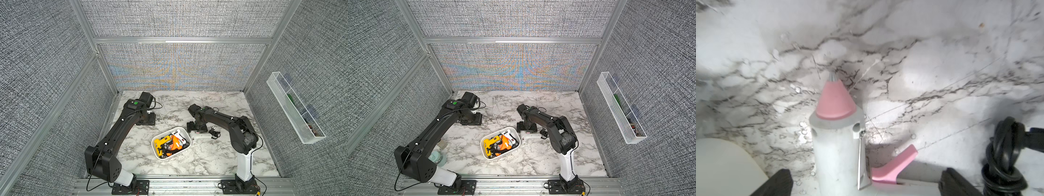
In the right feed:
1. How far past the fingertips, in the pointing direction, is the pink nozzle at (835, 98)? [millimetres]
About 36 mm, forward only.
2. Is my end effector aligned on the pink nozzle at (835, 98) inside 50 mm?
yes
